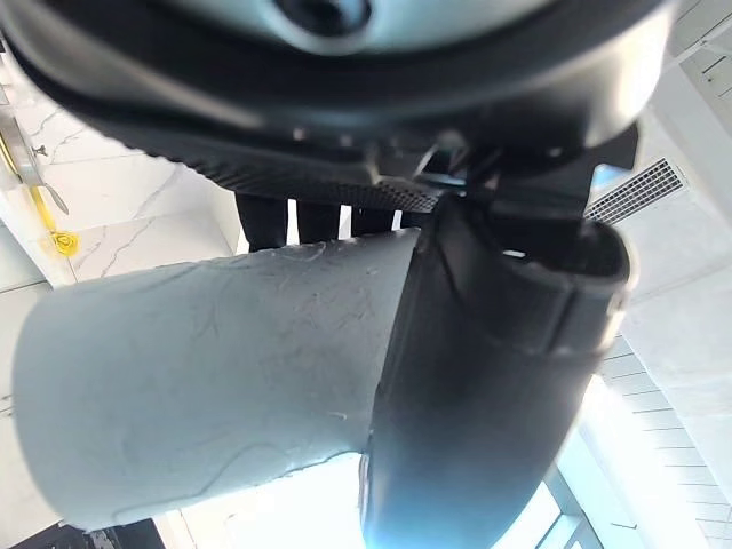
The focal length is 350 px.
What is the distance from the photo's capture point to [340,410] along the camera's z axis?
0.090 meters

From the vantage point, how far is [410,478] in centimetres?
7.0

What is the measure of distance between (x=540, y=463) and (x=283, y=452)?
0.062 metres

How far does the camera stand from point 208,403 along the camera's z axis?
91 mm

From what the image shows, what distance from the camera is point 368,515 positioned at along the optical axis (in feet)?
0.264

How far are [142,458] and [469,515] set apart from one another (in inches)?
3.06

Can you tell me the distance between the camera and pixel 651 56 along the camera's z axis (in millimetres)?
46

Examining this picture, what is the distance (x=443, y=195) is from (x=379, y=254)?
0.046 meters

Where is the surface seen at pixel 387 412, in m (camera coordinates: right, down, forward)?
(0.001, 0.027, 0.074)

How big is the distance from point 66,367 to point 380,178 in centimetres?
8.9

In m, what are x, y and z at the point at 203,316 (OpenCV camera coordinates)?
(-0.050, 0.008, 0.097)

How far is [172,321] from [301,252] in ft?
0.134

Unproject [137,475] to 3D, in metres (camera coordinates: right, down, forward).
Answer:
(-0.059, 0.046, 0.084)

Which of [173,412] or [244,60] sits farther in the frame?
[173,412]

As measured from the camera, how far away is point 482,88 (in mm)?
47

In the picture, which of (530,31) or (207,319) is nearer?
(530,31)

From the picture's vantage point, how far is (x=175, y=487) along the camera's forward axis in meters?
0.084

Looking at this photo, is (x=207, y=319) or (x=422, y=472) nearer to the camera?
(x=422, y=472)

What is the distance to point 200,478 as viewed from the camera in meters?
0.085

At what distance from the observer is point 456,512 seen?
0.222 ft

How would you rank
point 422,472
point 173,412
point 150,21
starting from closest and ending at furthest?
1. point 150,21
2. point 422,472
3. point 173,412

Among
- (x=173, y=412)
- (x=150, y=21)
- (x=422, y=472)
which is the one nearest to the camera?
(x=150, y=21)
